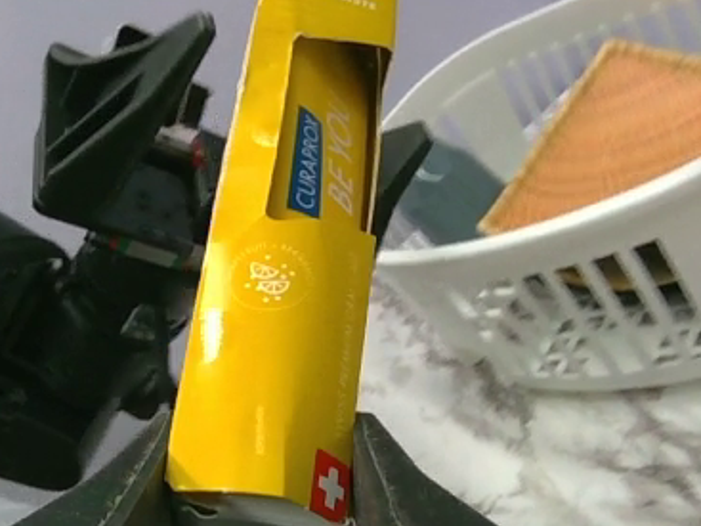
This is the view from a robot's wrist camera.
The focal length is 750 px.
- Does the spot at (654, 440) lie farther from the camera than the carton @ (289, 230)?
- Yes
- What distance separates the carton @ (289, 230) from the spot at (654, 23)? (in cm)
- Somewhere around 56.8 centimeters.
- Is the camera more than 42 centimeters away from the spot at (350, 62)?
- No
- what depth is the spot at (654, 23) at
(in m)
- Estimated at 0.624 meters.
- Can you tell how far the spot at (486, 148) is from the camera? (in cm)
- Estimated at 74.5 centimeters.
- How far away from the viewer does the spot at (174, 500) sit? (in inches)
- Estimated at 4.7 inches.
